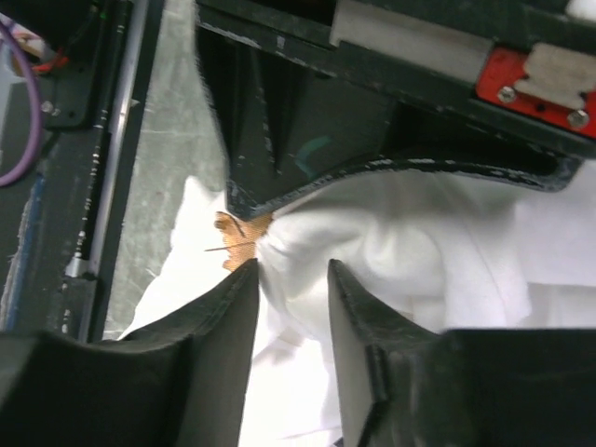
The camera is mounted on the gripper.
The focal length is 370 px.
Who's closer to the camera, the point at (129, 124) or the point at (508, 282)?
=> Pretty sure it's the point at (508, 282).
What's nearer the camera in this picture, the point at (230, 286) or the brooch seen at (237, 243)?
=> The point at (230, 286) is the nearer one.
Depth reading at the point at (174, 419)?
=> 0.063 meters or so.
